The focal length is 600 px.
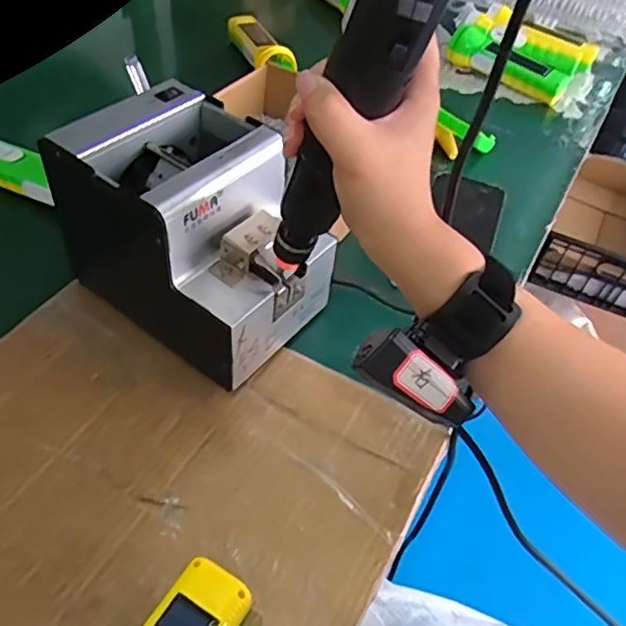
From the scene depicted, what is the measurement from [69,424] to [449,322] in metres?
0.278

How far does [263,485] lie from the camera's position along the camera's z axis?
41.5cm

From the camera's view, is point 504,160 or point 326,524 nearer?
point 326,524

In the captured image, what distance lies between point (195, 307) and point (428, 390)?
0.562 feet

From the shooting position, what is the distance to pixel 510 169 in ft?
2.312

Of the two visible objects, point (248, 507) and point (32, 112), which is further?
point (32, 112)

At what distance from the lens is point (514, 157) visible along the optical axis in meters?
0.716

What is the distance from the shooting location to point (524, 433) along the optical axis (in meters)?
0.351

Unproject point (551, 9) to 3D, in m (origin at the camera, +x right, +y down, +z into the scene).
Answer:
(0.390, -0.495, 0.987)

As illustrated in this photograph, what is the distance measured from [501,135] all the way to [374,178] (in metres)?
0.483

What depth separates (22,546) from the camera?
37.0 centimetres

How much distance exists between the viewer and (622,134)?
146.4 cm

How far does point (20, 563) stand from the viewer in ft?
1.194

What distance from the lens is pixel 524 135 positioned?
0.743m

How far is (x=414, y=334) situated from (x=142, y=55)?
0.902m

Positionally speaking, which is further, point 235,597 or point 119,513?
point 119,513

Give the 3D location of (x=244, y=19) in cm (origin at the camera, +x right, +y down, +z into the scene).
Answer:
(-9.7, -41.6, 85.8)

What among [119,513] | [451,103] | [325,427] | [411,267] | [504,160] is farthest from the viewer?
[451,103]

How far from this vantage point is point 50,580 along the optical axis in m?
0.361

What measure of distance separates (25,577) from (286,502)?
0.535ft

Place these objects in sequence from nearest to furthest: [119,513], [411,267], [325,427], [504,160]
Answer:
1. [411,267]
2. [119,513]
3. [325,427]
4. [504,160]

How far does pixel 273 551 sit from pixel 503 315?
0.206m

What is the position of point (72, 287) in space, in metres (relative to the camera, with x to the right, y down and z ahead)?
(-0.205, -0.022, 0.516)
